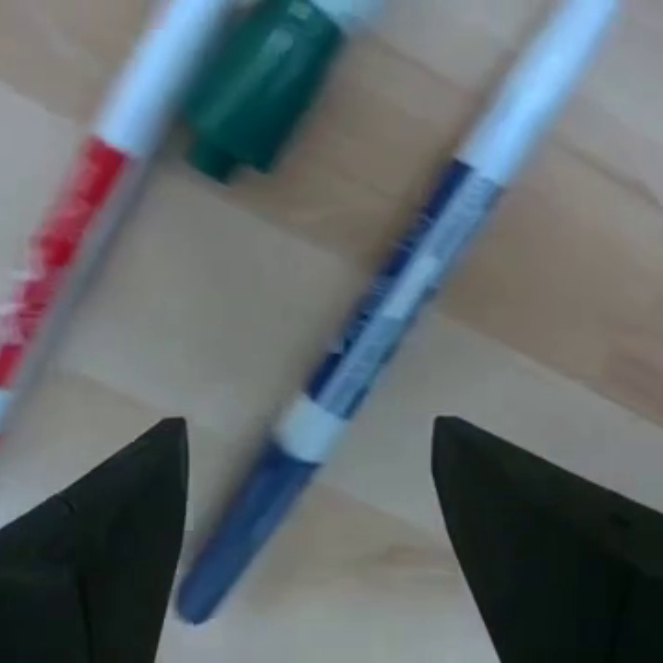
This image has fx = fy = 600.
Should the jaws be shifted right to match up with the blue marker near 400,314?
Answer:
Yes
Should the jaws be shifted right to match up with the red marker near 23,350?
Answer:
No
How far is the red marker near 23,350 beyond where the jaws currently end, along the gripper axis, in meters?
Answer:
About 0.005m, forward only.
